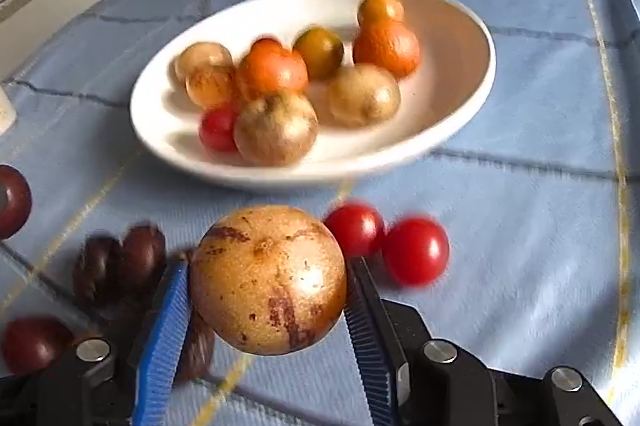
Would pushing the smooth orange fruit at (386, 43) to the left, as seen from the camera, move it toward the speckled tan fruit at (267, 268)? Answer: Yes.
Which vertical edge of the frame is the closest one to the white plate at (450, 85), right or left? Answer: Right.
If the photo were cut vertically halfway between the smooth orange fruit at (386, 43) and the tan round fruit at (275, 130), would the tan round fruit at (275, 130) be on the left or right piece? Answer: Left.
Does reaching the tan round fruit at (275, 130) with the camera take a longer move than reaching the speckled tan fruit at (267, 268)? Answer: Yes.
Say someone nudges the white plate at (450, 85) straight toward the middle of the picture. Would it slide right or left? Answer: Left.
